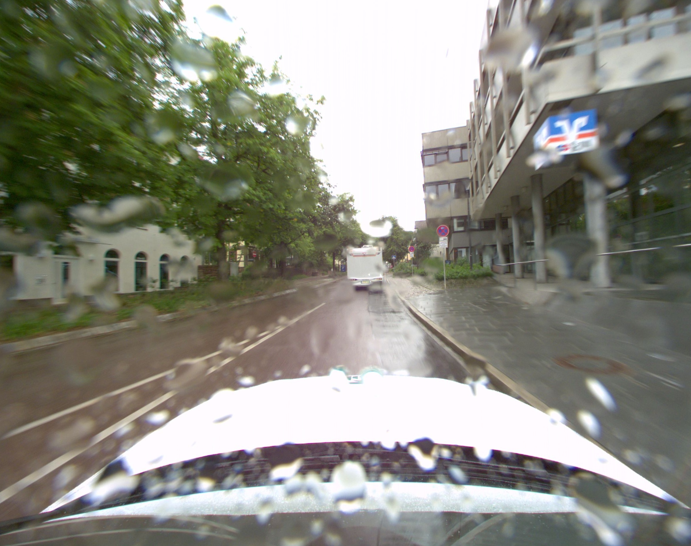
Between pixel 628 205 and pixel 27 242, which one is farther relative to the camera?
pixel 628 205

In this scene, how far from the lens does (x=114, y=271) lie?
1655 cm

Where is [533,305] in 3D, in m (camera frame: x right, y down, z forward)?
(5.34, 0.91, 7.97)

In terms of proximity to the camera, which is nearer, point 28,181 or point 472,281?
point 28,181

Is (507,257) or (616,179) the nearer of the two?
(616,179)

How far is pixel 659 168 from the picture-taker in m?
8.22

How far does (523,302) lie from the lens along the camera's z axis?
854 centimetres

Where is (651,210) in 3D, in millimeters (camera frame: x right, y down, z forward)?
(9558, -1922, 8611)

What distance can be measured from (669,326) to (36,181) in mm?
12996

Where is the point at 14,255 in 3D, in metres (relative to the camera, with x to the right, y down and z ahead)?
(-9.55, -0.51, 8.63)

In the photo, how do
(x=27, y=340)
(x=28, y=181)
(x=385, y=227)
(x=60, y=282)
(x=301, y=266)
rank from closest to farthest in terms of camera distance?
(x=27, y=340)
(x=28, y=181)
(x=60, y=282)
(x=301, y=266)
(x=385, y=227)

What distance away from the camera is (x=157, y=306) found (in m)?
9.77

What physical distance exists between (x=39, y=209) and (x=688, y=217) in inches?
685

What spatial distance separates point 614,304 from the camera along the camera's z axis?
541cm

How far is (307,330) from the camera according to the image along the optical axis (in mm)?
6872

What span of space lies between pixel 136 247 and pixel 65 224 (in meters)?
9.53

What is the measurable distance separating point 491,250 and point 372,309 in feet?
52.6

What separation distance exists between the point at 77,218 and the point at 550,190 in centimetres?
2129

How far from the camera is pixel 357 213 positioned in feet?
140

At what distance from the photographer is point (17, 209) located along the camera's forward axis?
7538 mm

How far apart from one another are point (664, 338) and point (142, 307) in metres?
12.3

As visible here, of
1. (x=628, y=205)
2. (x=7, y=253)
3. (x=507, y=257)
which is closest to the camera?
(x=7, y=253)

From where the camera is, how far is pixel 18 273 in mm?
22992
